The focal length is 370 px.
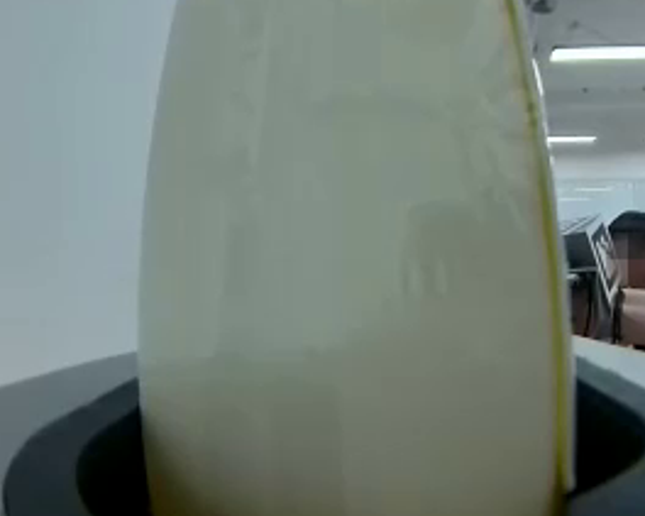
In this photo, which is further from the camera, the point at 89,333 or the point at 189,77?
the point at 89,333

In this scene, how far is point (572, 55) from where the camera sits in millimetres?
2383

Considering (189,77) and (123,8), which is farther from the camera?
(123,8)

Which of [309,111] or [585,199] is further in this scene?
[585,199]

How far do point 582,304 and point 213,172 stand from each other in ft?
0.939

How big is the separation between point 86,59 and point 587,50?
345.0cm

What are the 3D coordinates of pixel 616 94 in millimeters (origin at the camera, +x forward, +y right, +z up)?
(3575, 3876, 1984)

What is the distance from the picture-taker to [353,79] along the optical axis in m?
0.070

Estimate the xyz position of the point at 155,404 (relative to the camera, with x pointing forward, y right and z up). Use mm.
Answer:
(85, -39, -35)

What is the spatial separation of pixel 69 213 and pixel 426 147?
2.185 ft

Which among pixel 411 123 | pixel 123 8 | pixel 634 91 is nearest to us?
pixel 411 123

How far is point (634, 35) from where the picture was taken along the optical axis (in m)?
2.490

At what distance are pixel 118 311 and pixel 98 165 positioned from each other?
0.894 ft

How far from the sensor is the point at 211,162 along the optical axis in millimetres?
77

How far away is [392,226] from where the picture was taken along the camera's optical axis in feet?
0.230

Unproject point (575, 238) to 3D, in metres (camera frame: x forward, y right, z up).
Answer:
(0.257, 0.201, 0.007)

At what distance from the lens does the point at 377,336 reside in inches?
2.85

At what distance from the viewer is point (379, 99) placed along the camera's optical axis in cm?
6.9

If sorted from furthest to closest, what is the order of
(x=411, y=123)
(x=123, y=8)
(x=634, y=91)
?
(x=634, y=91), (x=123, y=8), (x=411, y=123)

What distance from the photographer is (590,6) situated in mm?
2254

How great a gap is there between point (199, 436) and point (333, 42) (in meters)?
0.092

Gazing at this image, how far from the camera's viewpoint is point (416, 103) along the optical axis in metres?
0.067

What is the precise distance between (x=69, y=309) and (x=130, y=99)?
38.3cm
